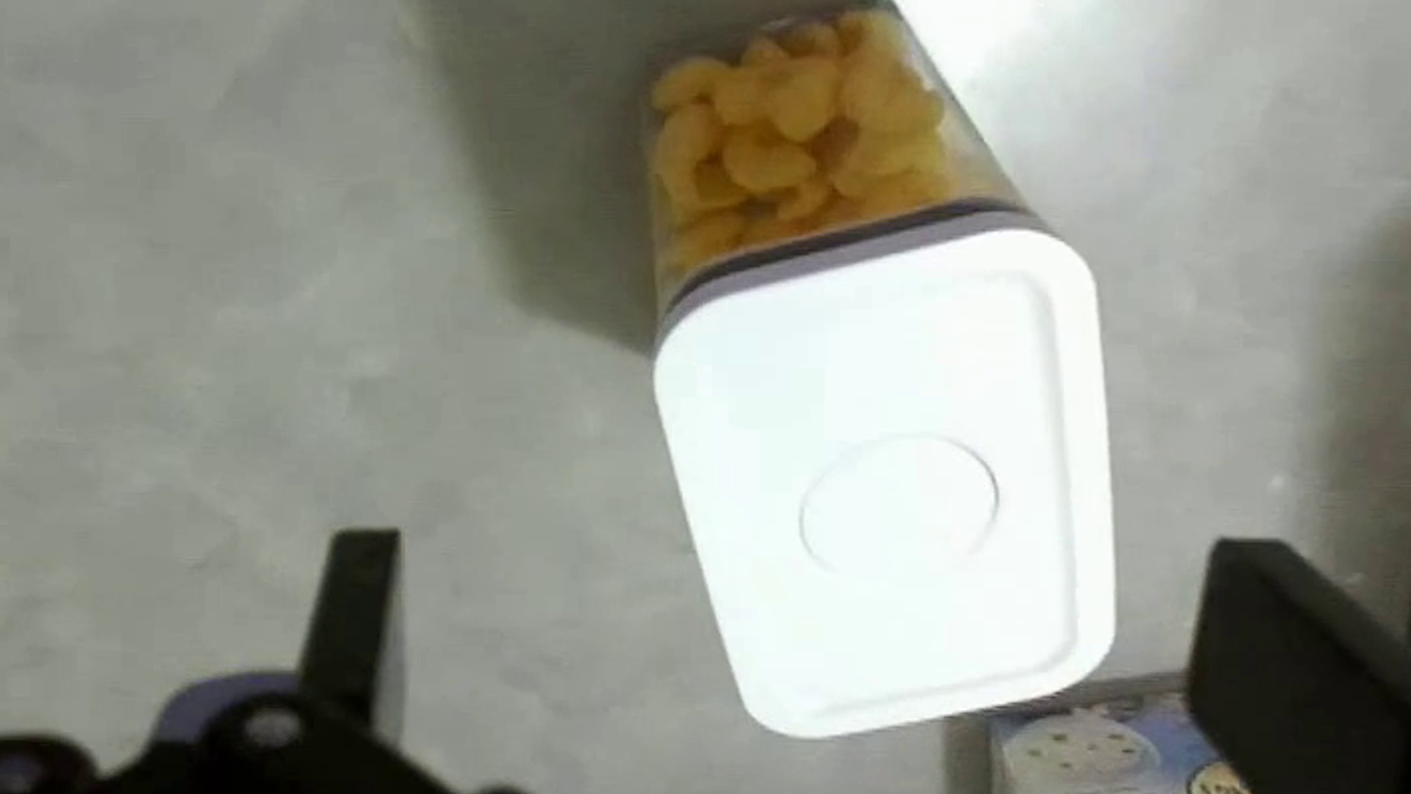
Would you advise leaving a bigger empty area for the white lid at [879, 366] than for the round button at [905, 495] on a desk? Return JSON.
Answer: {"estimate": "yes"}
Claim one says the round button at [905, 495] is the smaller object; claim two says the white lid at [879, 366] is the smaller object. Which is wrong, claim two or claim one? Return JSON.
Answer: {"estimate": "claim two"}
